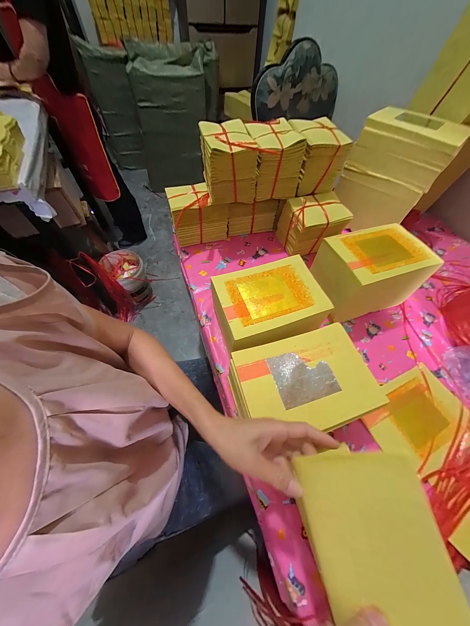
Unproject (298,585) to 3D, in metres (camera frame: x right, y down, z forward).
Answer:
(0.099, 0.421, 0.324)

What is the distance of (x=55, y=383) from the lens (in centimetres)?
19.2

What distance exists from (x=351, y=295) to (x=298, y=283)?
0.12 meters

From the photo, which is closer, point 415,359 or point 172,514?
point 172,514

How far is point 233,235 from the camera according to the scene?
0.71 metres

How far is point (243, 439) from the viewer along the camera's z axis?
0.25 meters

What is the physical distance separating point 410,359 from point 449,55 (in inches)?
30.88

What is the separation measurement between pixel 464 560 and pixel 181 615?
2.396 ft

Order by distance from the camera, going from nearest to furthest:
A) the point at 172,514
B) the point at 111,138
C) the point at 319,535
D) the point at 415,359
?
the point at 319,535 → the point at 172,514 → the point at 415,359 → the point at 111,138

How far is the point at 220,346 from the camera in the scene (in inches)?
20.19

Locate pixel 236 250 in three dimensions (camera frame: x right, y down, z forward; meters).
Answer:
(0.004, -0.203, 0.680)

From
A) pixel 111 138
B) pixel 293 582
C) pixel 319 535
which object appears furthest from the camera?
pixel 111 138

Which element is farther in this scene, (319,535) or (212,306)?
(212,306)

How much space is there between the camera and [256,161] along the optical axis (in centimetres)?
50.7

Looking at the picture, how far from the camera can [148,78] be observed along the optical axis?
1.58 m

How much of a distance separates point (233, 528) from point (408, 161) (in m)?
1.36

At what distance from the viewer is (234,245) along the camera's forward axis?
27.26 inches

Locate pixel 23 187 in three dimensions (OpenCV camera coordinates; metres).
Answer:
(-0.695, -0.412, 0.688)

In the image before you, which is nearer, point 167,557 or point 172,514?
point 172,514

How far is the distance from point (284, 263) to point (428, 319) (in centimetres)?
45.7

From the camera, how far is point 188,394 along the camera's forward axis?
0.30m

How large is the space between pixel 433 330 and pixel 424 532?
0.55 metres

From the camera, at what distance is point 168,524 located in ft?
1.48
